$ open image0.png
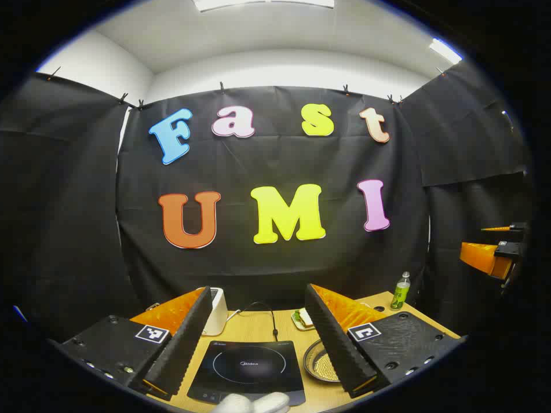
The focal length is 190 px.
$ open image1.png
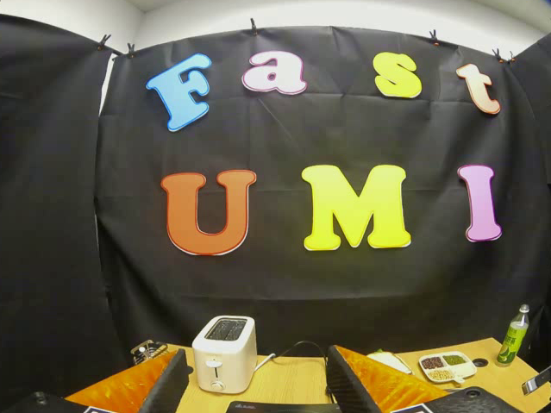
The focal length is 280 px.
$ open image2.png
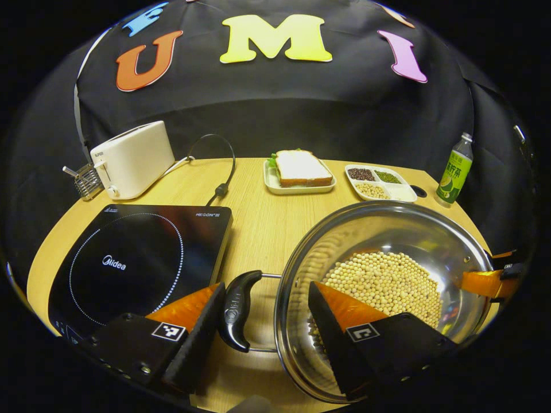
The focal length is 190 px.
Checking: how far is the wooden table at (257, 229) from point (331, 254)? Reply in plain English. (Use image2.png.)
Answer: It comes to 12.2 cm.
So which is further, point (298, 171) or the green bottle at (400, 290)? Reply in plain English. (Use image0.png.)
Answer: Point (298, 171) is farther.
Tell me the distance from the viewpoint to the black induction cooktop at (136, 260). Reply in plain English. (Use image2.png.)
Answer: 14.9 cm.
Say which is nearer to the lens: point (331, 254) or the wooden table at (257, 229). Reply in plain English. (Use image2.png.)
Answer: Should be point (331, 254).
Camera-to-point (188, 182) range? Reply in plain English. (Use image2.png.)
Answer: It's 38.7 cm away.
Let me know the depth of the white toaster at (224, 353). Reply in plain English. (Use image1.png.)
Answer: It's about 48.1 cm away.
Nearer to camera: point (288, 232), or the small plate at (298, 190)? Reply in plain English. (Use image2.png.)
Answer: Point (288, 232), I think.
